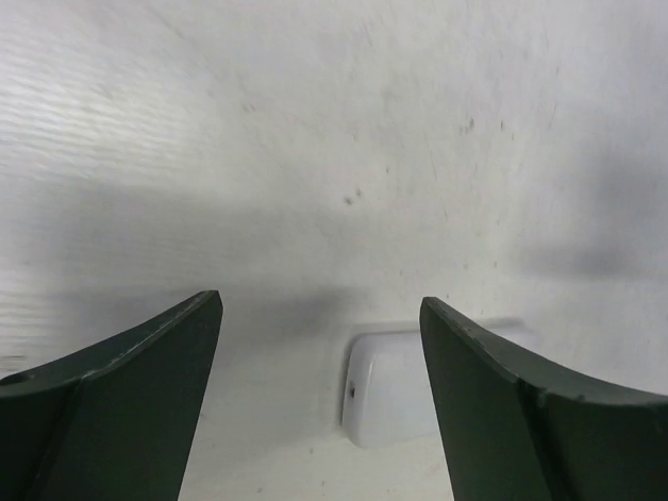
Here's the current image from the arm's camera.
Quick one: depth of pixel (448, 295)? Depth: 23.3 centimetres.
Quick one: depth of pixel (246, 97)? Depth: 16.4 centimetres.
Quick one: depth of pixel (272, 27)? Depth: 16.6 centimetres.
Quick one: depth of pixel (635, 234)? Depth: 32.3 centimetres.
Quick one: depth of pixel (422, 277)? Depth: 22.2 centimetres.
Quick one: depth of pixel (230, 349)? Depth: 17.5 centimetres.
